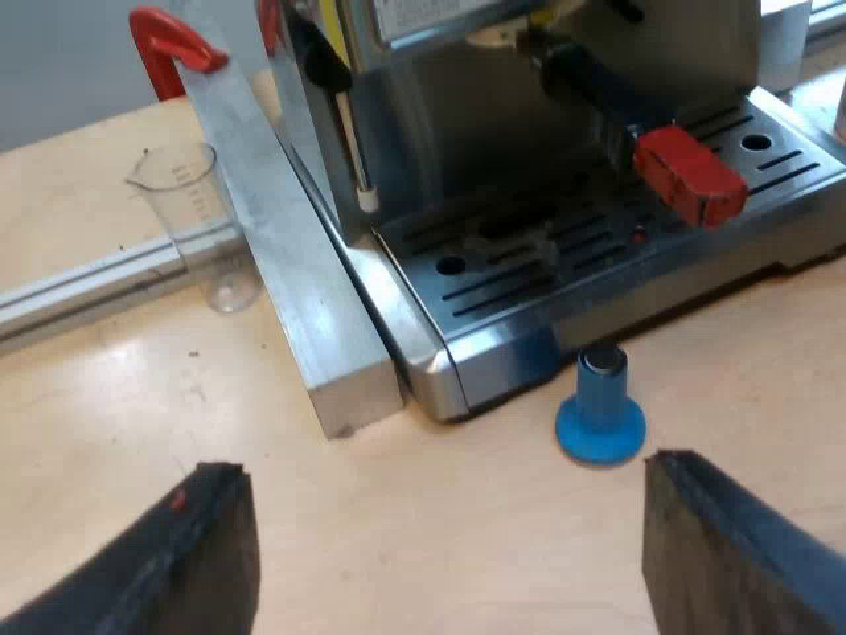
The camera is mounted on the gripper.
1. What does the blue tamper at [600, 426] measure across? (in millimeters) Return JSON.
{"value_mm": 42}
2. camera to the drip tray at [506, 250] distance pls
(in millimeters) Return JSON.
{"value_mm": 496}
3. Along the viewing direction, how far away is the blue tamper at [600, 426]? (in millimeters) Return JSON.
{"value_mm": 437}
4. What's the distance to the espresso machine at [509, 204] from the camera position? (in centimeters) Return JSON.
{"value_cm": 52.6}
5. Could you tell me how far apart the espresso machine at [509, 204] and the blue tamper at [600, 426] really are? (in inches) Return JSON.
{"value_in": 6.6}
